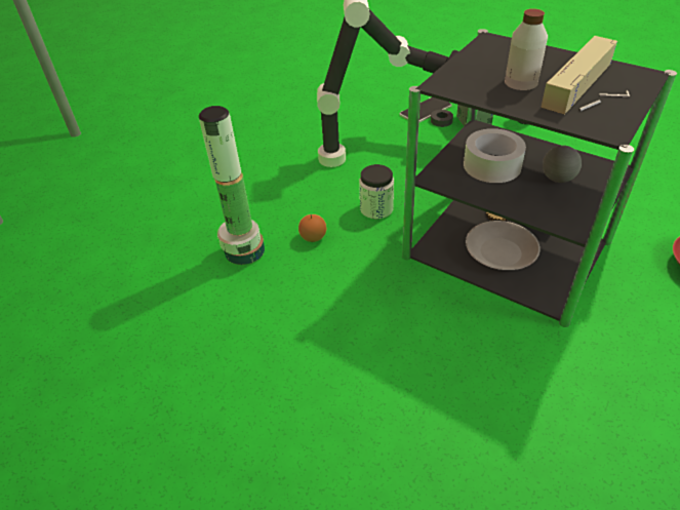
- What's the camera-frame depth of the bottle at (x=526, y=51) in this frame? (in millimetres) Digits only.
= 886
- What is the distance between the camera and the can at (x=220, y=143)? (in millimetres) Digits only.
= 1019
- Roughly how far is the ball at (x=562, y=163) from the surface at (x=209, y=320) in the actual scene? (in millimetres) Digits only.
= 708
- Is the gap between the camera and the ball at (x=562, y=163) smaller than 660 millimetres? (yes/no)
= no
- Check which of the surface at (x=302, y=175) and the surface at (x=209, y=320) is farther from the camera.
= surface at (x=302, y=175)
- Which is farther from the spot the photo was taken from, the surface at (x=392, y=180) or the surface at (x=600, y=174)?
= surface at (x=392, y=180)
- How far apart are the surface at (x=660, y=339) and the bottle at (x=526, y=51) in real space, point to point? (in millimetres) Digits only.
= 564
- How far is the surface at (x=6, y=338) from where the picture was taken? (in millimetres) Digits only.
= 1099
